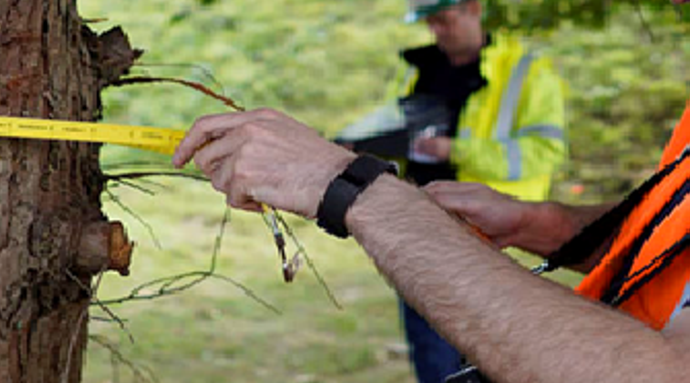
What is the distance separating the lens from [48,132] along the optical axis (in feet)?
6.48

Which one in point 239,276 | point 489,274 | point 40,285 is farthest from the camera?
point 239,276

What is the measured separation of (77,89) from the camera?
2.09m

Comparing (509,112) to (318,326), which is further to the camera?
(318,326)

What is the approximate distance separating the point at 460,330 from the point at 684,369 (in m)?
0.30

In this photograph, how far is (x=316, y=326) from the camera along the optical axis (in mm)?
7640

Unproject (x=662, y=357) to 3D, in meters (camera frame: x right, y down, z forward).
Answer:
(0.40, 0.21, 1.51)

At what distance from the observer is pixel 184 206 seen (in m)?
11.3

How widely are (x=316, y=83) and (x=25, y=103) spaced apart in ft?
35.7

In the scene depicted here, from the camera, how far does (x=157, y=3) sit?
38.5 feet

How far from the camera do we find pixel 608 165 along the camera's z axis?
11279mm

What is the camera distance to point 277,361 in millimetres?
6843

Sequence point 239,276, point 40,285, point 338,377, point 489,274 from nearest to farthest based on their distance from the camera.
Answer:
point 489,274 < point 40,285 < point 338,377 < point 239,276

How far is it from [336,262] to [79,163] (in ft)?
24.7

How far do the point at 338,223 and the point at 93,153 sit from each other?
0.62 m

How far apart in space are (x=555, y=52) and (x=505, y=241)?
10957mm

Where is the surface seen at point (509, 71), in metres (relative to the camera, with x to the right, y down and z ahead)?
(0.70, -0.52, 4.92)

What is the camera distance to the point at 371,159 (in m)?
1.79

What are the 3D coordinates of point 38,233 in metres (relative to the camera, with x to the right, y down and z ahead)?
(-0.53, 0.07, 1.99)

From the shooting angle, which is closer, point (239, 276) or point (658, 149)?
point (239, 276)

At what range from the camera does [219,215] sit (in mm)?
11233

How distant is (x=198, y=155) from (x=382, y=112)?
3.33 metres

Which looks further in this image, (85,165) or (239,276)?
(239,276)
